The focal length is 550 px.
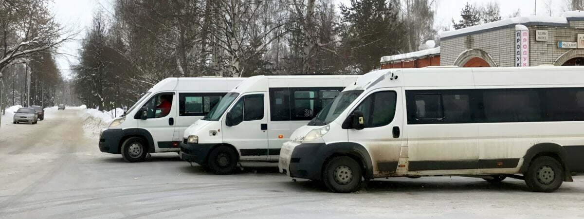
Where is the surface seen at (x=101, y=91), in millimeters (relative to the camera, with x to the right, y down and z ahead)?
(-21578, -2012, 61906)

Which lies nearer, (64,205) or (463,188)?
(64,205)

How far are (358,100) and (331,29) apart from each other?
42.8 feet

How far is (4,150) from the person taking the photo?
19047mm

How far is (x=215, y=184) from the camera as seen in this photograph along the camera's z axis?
11.0m

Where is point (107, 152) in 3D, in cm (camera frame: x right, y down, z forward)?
(-511, 118, 1511)

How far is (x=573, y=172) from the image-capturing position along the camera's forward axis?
1030cm

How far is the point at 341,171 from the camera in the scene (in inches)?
381

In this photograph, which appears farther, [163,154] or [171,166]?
[163,154]

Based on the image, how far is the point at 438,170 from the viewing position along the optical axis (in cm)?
984

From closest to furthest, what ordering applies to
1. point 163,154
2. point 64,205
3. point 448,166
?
point 64,205
point 448,166
point 163,154

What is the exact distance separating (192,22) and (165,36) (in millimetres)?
5749

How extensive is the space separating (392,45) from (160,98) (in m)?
22.3

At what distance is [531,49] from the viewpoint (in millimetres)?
17766

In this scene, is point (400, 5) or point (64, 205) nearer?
point (64, 205)

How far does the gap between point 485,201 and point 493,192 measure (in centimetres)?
136

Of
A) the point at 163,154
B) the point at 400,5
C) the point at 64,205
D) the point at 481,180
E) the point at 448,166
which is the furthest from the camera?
the point at 400,5

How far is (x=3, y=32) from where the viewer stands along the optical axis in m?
33.0

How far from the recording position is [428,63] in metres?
24.3

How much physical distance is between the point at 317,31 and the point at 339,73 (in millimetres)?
3290

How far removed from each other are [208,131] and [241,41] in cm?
1093

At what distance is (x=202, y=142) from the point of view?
40.5 feet

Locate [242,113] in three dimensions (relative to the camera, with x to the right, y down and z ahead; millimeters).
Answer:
(-1161, 96, 12727)
